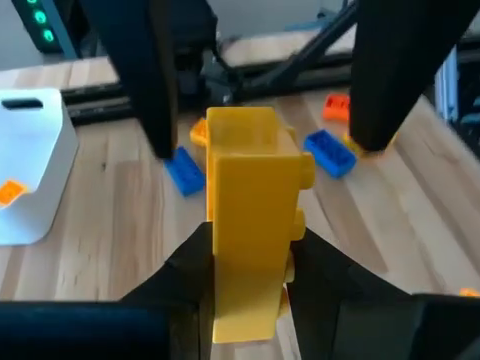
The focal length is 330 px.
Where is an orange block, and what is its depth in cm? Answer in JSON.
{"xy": [335, 111], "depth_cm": 46.3}
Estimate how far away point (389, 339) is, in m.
0.047
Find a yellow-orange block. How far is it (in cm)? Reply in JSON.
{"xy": [260, 170], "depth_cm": 7.1}
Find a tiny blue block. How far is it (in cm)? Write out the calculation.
Location: (335, 158)
Edges: (309, 135), (349, 170)
Size in pixels = √((349 - 309)² + (170 - 135)²) = 53 px
Physical size ≈ 6.9 cm
Distance from the camera = focal length × physical size / size in pixels = 330 × 6.9 / 53 = 43.0 cm
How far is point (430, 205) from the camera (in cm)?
38.2
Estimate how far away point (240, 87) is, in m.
0.495
